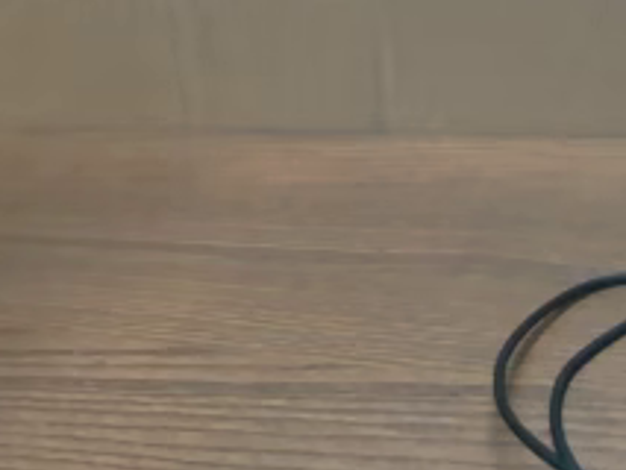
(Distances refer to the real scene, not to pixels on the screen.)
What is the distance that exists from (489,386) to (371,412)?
2.04 inches

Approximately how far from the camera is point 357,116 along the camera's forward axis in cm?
66.5

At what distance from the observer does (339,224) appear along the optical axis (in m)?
0.552

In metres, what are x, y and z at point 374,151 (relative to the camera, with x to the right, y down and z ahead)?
(0.040, -0.057, 0.639)

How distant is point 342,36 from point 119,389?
308mm

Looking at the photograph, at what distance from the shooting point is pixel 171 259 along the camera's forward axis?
0.538 meters

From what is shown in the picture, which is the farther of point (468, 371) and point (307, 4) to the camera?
point (307, 4)

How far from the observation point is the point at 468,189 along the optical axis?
0.577m

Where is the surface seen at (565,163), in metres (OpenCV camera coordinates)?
(0.154, -0.045, 0.595)

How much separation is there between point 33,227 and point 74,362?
0.162m

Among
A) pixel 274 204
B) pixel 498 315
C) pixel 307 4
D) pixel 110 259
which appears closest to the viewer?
pixel 498 315

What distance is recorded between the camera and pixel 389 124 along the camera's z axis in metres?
0.661

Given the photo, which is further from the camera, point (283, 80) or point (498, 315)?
point (283, 80)

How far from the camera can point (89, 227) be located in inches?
23.07

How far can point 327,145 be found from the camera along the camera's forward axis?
658 millimetres

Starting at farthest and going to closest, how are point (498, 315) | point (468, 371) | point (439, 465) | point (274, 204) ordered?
1. point (274, 204)
2. point (498, 315)
3. point (468, 371)
4. point (439, 465)

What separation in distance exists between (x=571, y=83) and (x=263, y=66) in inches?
8.21

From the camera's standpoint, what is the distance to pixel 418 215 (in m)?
0.553

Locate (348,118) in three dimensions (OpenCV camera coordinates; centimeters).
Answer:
(2.4, -8.2, 66.9)

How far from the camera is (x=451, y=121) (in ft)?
2.122

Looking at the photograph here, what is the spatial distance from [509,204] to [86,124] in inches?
13.70

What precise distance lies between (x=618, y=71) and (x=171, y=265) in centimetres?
30.1

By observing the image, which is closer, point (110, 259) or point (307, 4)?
point (110, 259)
